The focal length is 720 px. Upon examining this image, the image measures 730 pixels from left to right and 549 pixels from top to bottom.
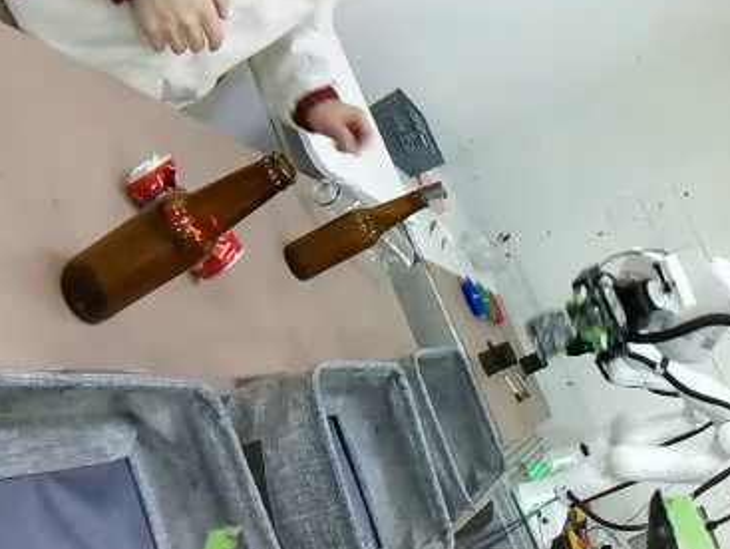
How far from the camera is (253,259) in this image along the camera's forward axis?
2.719ft

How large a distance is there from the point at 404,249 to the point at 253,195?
188.0 cm

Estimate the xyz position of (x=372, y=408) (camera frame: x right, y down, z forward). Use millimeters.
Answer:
(8, 153, 820)

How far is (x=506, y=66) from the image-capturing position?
10.620ft

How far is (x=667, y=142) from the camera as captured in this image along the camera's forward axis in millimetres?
3527

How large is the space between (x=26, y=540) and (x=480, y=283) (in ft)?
8.844

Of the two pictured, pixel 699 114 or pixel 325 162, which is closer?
pixel 325 162

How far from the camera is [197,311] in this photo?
670mm

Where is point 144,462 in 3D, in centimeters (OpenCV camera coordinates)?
(-15.8, 13.0, 48.6)

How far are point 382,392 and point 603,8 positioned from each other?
263.0cm

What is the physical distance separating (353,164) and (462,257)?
1438mm

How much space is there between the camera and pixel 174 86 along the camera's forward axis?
2.784ft

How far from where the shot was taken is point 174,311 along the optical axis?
2.070 feet

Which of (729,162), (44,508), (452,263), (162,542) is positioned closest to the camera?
(44,508)

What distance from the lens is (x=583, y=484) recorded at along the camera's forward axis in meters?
2.108

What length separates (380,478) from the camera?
2.603 ft

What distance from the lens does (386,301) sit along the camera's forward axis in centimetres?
124.3

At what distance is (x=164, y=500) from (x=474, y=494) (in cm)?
63.1

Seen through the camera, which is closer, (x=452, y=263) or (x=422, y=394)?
(x=422, y=394)

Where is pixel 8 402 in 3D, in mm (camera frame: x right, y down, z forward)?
(-195, 66, 358)

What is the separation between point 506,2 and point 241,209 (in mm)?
2543

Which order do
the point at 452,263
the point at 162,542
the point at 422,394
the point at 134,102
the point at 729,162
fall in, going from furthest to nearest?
the point at 729,162, the point at 452,263, the point at 422,394, the point at 134,102, the point at 162,542

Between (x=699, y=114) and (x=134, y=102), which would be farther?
(x=699, y=114)
